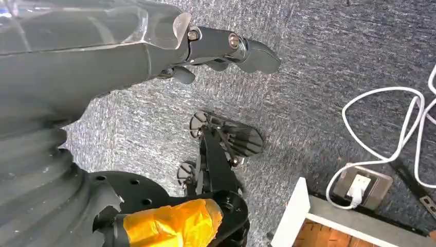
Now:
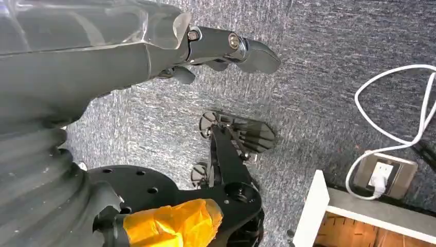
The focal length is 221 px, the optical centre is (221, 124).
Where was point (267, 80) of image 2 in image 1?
[260, 86]
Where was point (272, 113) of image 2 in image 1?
[263, 119]
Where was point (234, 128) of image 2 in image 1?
[224, 131]
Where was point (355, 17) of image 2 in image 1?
[350, 35]
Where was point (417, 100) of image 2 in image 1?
[398, 119]
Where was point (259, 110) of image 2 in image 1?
[250, 115]
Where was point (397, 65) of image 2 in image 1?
[383, 85]
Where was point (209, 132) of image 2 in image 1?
[199, 133]
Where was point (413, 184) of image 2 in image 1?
[386, 197]
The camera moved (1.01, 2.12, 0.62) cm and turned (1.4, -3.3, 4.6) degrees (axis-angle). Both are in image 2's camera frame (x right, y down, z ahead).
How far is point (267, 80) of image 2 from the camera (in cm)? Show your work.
In image 1: (260, 86)
Lens distortion: small
Corrected for the turn = (260, 86) rotated by (-1.4, 3.3, -4.6) degrees = (270, 88)
Shift in y = 88 − 80 = 8 px, too small to triangulate
Depth by eye ≈ 60.6 cm
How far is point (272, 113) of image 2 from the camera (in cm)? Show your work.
In image 1: (263, 119)
Lens distortion: small
Corrected for the turn = (263, 119) rotated by (-1.4, 3.3, -4.6) degrees = (276, 120)
Shift in y = 120 − 113 = 7 px, too small to triangulate
Depth by eye ≈ 62.3 cm
